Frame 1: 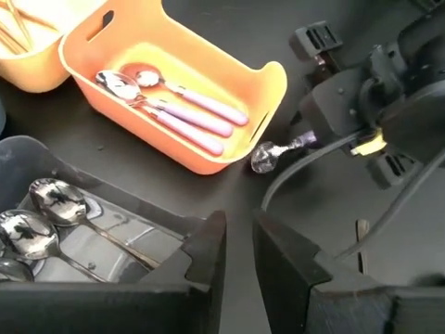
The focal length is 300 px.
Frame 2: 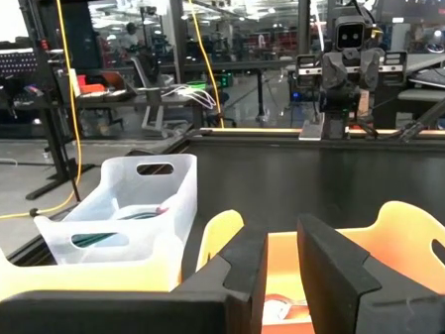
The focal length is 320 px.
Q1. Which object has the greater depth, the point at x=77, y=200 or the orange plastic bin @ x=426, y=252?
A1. The point at x=77, y=200

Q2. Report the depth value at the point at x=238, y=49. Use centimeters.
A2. ~359.0cm

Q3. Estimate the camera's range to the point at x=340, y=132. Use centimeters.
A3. ~69.5cm

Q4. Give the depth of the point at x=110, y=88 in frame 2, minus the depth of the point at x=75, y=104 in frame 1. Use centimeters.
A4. 212.8cm

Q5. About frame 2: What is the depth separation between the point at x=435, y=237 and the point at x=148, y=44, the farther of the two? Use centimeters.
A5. ~333.9cm

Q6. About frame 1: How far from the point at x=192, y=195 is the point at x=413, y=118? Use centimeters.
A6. ~21.6cm

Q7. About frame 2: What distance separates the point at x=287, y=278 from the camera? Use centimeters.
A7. ~31.9cm

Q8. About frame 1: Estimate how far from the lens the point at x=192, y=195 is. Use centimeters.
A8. ~33.3cm

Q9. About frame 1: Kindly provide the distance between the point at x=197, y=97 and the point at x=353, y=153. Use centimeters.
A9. ~18.5cm

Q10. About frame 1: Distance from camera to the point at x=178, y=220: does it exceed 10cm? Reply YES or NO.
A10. YES

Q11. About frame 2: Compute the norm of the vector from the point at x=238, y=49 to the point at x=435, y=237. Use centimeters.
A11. ~361.9cm

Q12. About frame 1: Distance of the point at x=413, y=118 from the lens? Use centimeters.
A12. ~19.6cm

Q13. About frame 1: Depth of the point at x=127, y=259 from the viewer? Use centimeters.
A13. ~29.1cm

